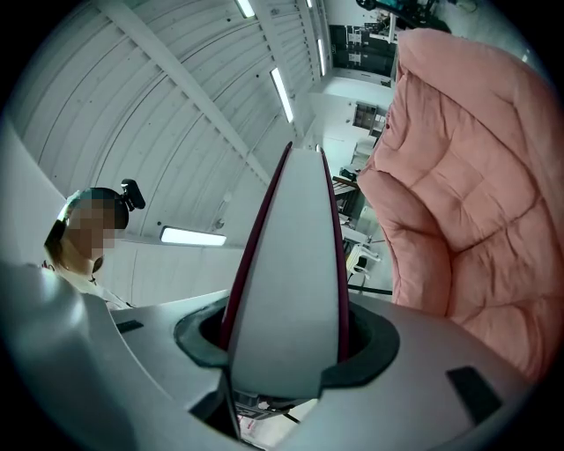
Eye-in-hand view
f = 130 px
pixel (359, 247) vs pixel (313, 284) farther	pixel (359, 247)
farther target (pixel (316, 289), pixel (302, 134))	pixel (302, 134)
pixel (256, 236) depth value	9.0 cm
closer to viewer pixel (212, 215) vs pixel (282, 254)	pixel (282, 254)
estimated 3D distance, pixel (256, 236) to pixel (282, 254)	2.1 cm
